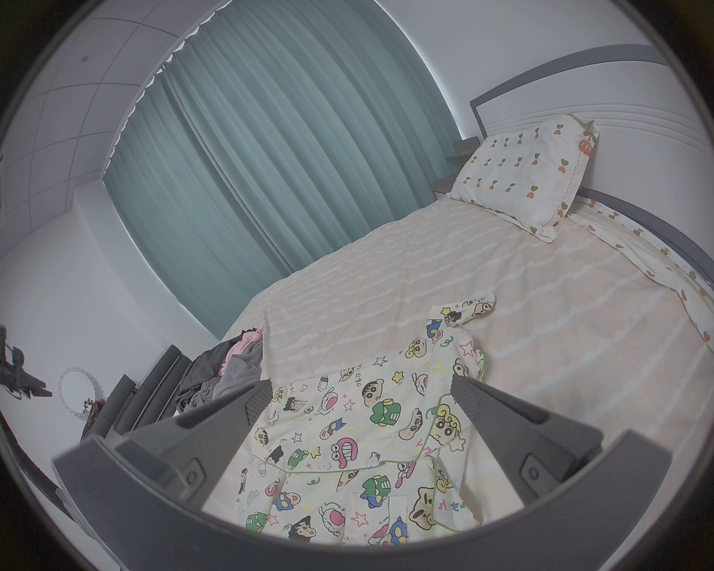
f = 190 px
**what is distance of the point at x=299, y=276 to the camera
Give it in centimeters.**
approximately 121.4 centimeters

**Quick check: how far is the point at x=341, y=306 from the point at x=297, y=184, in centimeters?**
approximately 111.4 centimeters

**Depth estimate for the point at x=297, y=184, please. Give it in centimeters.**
approximately 129.3 centimeters

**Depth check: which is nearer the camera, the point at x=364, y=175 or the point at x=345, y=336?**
the point at x=345, y=336

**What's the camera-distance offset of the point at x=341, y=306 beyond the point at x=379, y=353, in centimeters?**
approximately 25.0 centimeters

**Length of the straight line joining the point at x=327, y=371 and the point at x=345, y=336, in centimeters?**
approximately 10.5 centimeters

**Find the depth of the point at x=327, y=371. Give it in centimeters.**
approximately 42.7 centimeters

